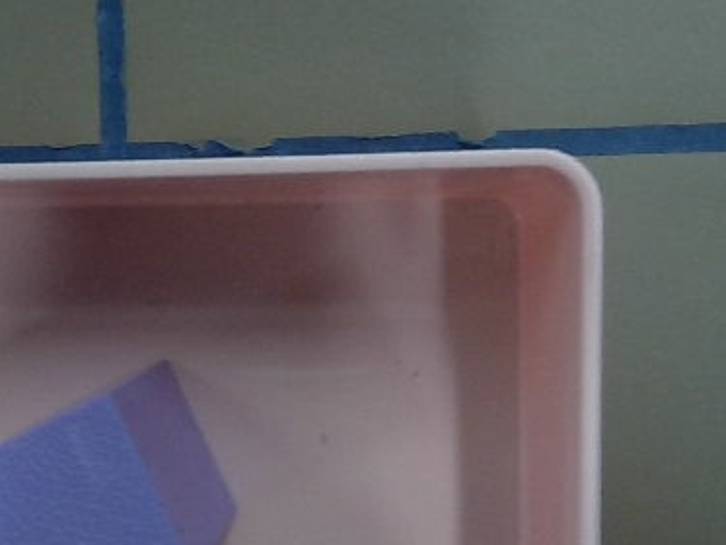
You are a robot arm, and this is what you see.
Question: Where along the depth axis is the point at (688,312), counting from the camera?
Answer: 0.317 metres

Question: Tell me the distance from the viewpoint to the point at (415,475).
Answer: 0.329 metres

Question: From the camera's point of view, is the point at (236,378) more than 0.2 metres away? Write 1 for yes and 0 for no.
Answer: 1

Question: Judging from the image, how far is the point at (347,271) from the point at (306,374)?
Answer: 0.040 metres

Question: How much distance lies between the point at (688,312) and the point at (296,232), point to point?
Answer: 0.142 metres

